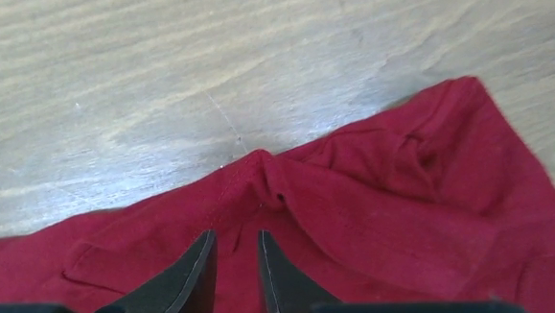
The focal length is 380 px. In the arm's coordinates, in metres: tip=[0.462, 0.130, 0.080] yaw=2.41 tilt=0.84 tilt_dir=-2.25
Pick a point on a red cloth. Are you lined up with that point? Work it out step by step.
Red cloth: pixel (424, 202)
Going straight down, the gripper lands at: (246, 224)
Offset right in the picture ≈ 0.088 m
Offset up in the picture ≈ 0.012 m
Picture right, in the arm's axes = (cos(yaw), sin(yaw)) = (cos(2.41), sin(2.41)) = (-0.744, 0.668)
Picture up, in the arm's axes = (-sin(yaw), cos(yaw)) = (-0.668, -0.744)
Move = offset right × picture right + offset up × picture up = 0.088 × (-0.744, 0.668) + 0.012 × (-0.668, -0.744) = (-0.073, 0.050) m
Goal = tip + move = (0.462, 0.130) + (-0.073, 0.050) = (0.389, 0.180) m
Distance to move = √((-0.073)² + 0.050²) = 0.088 m
Lined up (within 0.02 m)? 0.088 ≥ 0.02, so no
